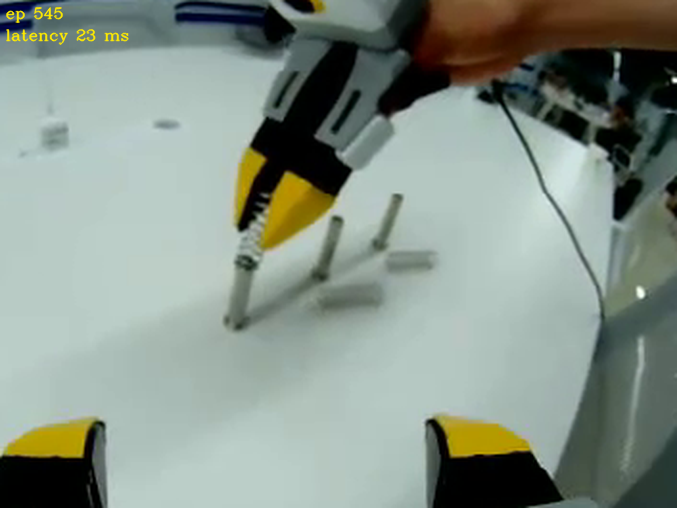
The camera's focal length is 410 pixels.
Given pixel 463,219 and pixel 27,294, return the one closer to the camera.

pixel 27,294

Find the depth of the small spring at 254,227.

9.0 inches

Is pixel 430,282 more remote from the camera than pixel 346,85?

yes

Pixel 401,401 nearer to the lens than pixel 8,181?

yes

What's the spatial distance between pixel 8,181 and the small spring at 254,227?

12.2 inches

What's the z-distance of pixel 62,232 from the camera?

11.3 inches

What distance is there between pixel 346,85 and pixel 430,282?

8.8 inches

